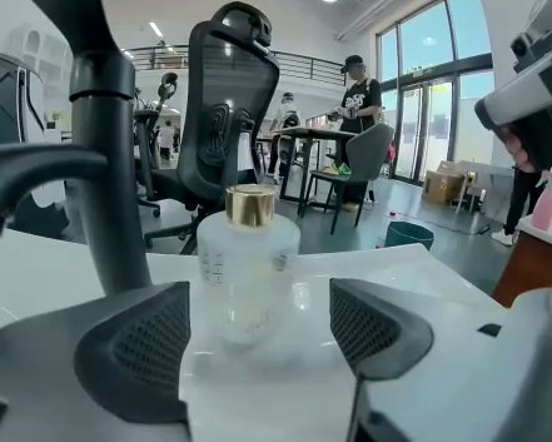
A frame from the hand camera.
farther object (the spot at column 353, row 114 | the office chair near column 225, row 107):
the spot at column 353, row 114
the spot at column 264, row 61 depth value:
61.6 centimeters
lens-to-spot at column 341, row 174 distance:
128.8 centimeters
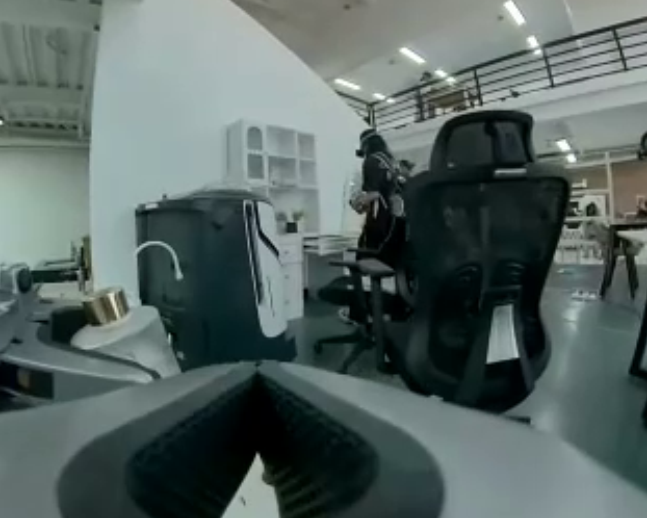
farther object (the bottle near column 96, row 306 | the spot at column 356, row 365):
the spot at column 356, row 365
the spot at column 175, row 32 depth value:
220.7 centimeters
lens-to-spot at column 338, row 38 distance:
581.1 centimeters
